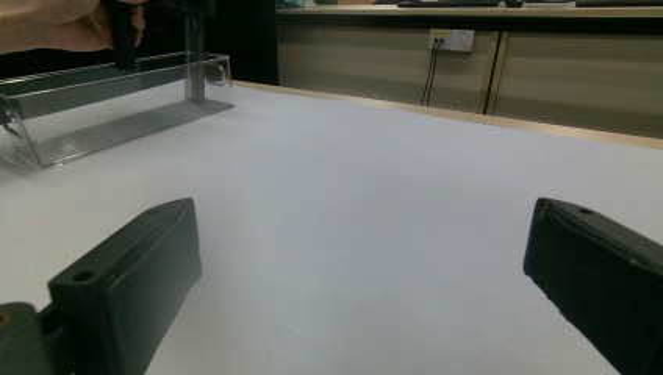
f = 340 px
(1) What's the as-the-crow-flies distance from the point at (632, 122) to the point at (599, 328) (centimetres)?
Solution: 160.5 centimetres
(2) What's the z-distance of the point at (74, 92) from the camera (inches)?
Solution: 13.4 inches
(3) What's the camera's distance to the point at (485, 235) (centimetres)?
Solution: 23.5 centimetres
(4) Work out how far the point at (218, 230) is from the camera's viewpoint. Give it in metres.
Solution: 0.248 metres
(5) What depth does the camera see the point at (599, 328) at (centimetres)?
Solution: 7.2 centimetres
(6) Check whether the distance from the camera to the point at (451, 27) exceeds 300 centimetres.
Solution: no
